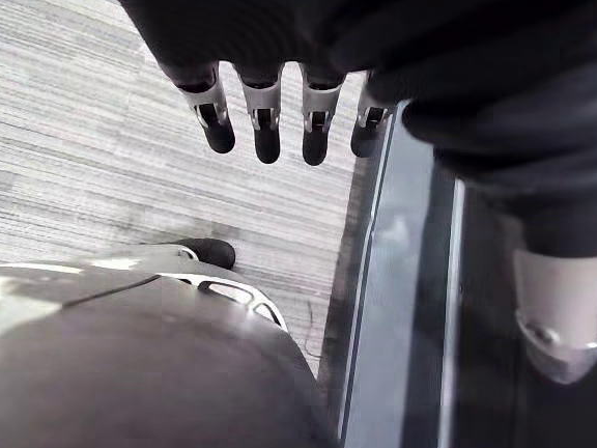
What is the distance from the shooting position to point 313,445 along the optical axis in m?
0.101

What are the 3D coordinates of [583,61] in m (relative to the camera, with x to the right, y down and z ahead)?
(0.043, -0.024, 0.047)

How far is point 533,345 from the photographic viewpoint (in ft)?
0.286

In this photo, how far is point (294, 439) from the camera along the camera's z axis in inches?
3.84

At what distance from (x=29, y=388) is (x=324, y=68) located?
11.7 centimetres

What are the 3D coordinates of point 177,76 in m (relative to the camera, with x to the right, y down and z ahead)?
(-0.038, -0.047, 0.102)

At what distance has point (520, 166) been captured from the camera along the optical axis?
0.061m

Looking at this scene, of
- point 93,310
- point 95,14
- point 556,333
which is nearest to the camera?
point 556,333

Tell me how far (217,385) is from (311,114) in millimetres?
120

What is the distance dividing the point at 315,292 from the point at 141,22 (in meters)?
0.577

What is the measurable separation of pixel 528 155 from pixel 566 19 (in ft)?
0.072

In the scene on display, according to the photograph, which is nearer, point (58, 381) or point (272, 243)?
point (58, 381)

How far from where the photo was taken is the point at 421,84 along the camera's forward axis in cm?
6.2

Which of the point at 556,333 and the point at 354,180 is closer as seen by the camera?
the point at 556,333

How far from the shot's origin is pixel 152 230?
556 millimetres

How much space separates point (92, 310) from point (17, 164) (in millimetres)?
562

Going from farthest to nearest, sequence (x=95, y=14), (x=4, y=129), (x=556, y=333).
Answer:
(x=95, y=14) > (x=4, y=129) > (x=556, y=333)

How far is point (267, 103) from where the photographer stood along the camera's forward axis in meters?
0.141

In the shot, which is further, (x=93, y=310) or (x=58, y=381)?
(x=93, y=310)

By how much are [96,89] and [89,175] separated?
15.2 centimetres

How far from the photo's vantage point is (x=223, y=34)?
0.077m

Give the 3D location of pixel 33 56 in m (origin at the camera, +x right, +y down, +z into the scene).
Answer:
(-0.443, -0.280, 0.537)

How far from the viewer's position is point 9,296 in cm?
11.3
